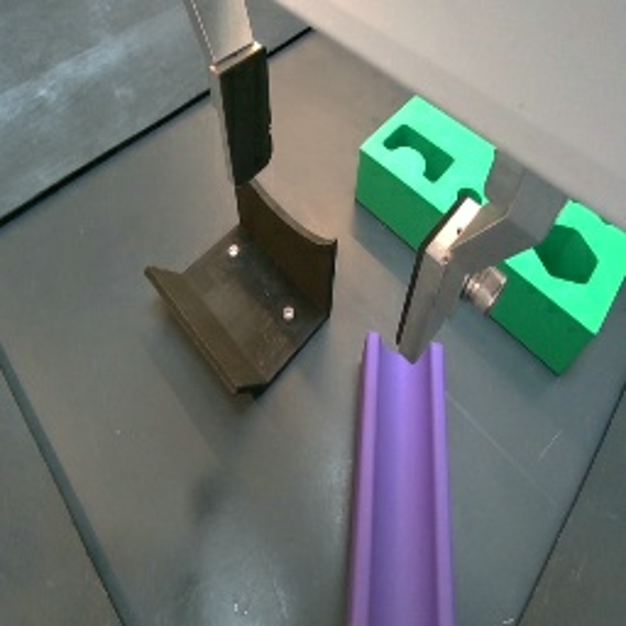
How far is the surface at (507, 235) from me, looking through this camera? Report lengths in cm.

9.7 cm or so.

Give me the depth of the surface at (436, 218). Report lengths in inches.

That's 13.3 in.

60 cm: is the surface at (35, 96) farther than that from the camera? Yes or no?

no

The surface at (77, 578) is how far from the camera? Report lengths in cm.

Around 23.4 cm.

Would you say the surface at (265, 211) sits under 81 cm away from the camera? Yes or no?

yes

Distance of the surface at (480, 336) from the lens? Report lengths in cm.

Looks like 33.6 cm.

